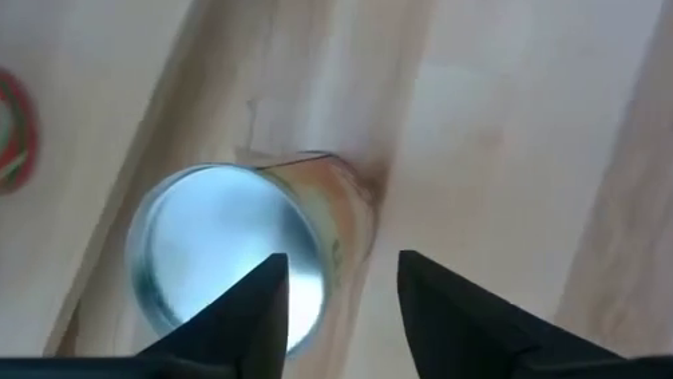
How much reach is still needed along the approach axis to get level with the orange can @ <224, 259> (centimeters)?
1.6cm
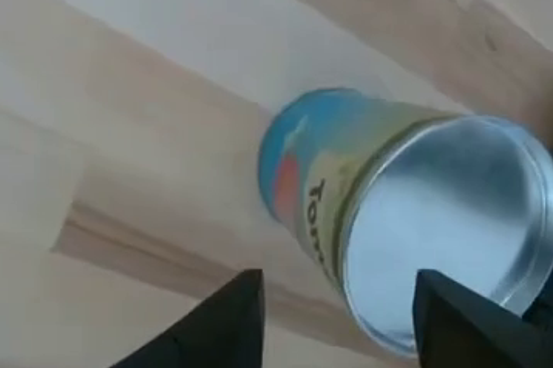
How much reach is still needed along the approach axis to get level with the tomato can @ <413, 212> (centimeters)?
1.8cm
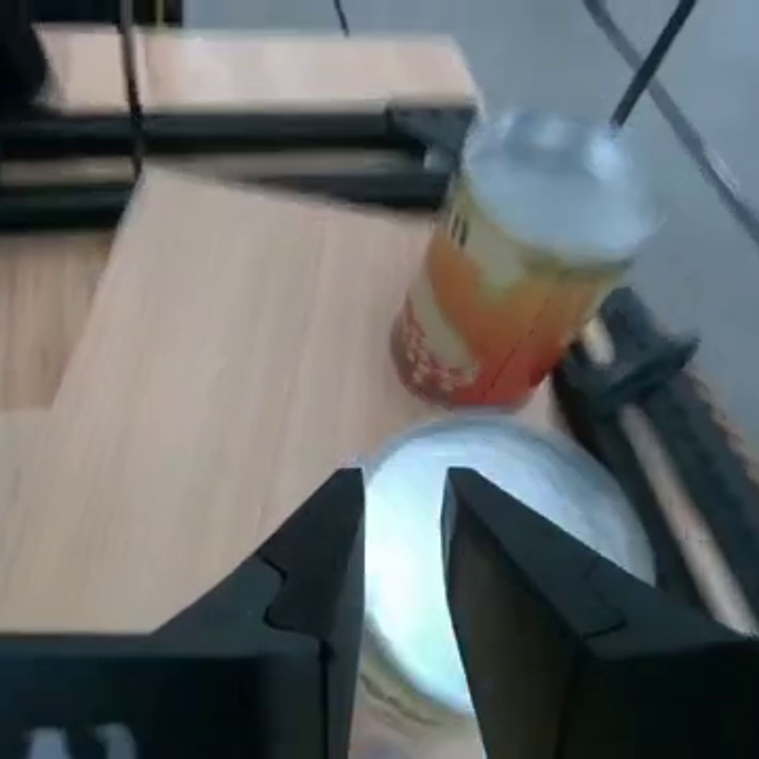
How much reach is still needed along the approach axis to get level with the silver-topped can @ <416, 540>?
[A] 3.2cm
[B] 1.5cm
A
